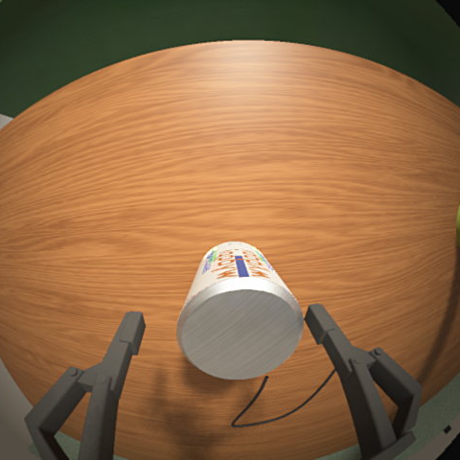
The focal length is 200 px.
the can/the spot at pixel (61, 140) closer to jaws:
the can
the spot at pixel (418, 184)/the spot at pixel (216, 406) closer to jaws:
the spot at pixel (216, 406)
